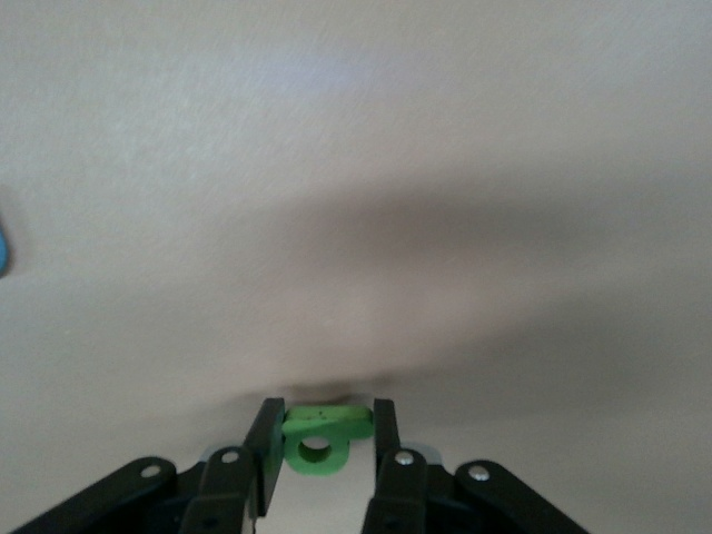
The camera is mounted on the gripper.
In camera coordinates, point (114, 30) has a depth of 14.3 centimetres.
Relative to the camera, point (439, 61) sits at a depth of 14.4 centimetres.
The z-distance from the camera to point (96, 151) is 15.2 centimetres.
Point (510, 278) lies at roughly 16.0 centimetres from the camera.
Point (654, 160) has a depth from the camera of 14.9 centimetres.
